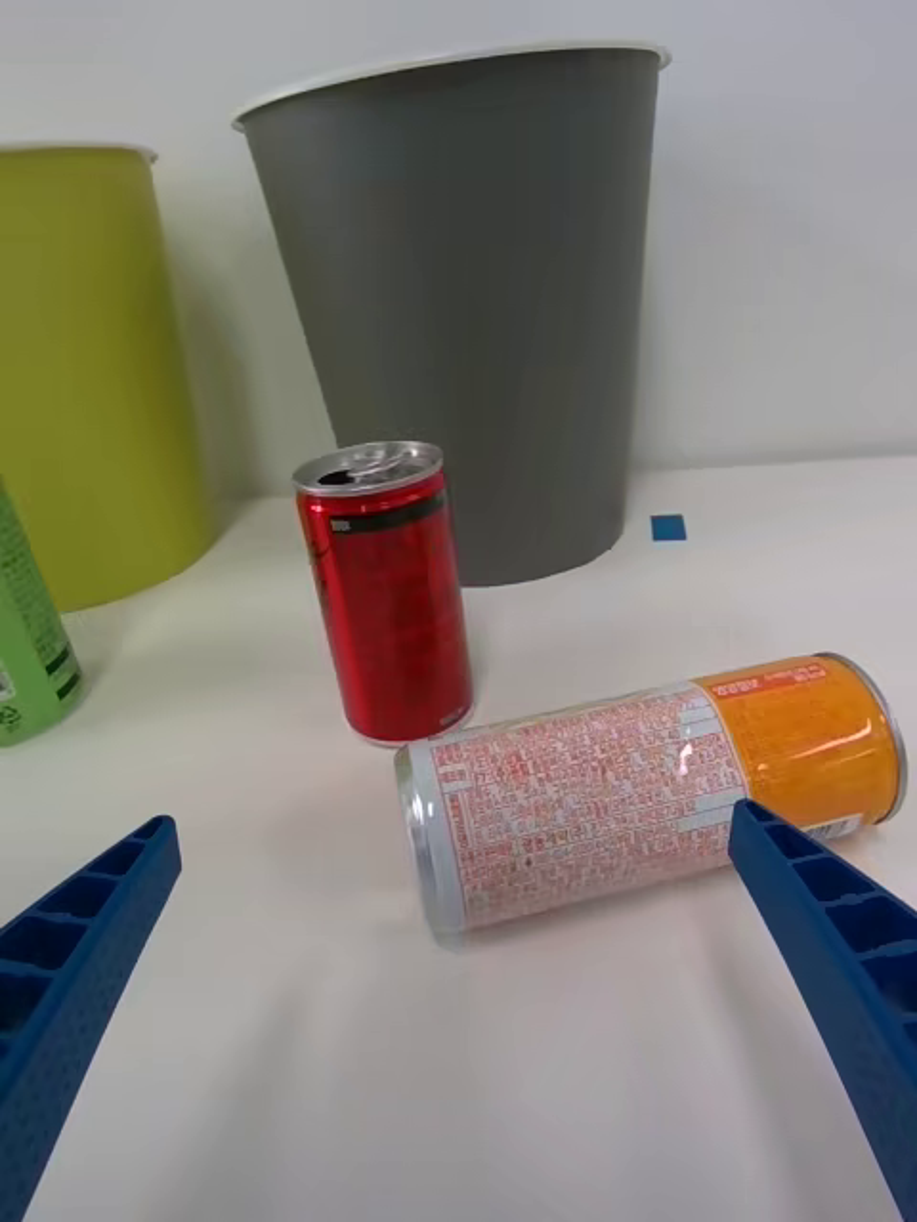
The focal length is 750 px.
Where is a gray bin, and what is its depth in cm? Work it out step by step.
Location: (488, 260)
Edge pixels: (449, 62), (517, 579)
Size in pixels = √((517 - 449)² + (579 - 62)²) = 521 px
Actual size ≈ 22.6 cm
Depth = focal length · actual size / size in pixels = 750 · 22.6 / 521 = 32.5 cm
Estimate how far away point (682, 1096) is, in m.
0.165
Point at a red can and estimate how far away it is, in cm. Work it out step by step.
Location: (381, 537)
Edge pixels: (322, 602), (457, 583)
Size in pixels = √((457 - 322)² + (602 - 583)²) = 136 px
Actual size ≈ 4.8 cm
Depth = focal length · actual size / size in pixels = 750 · 4.8 / 136 = 26.5 cm
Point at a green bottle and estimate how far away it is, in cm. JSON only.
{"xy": [39, 676], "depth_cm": 31.6}
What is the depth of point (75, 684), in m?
0.340
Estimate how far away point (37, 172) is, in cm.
33.4
